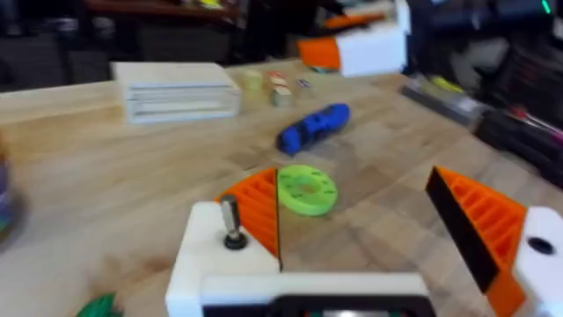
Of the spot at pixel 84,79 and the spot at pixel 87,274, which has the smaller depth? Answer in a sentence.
The spot at pixel 87,274 is nearer the lens.
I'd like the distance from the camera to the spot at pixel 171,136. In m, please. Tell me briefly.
0.499 m or so.
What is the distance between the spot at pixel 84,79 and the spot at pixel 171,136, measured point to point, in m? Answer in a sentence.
It's about 2.111 m.
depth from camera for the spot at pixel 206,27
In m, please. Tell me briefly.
3.475 m from the camera.
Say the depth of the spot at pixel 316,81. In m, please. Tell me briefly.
Roughly 0.805 m.
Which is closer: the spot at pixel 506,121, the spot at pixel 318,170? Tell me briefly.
The spot at pixel 318,170, I think.
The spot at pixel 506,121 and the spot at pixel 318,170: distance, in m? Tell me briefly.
Approximately 0.511 m.
